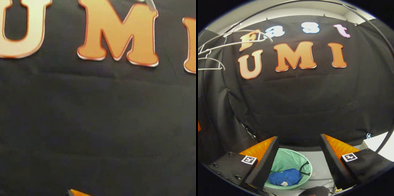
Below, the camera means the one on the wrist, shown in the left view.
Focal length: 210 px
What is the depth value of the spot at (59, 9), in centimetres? Roughly 78.0 centimetres.
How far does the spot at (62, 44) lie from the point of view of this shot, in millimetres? Roughly 808 millimetres.
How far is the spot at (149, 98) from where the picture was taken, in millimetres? Roughly 903 millimetres.
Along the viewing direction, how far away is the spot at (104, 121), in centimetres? Roughly 88.6 centimetres.
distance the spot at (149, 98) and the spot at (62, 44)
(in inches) Roughly 18.1 inches.
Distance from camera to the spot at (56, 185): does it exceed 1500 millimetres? Nope.
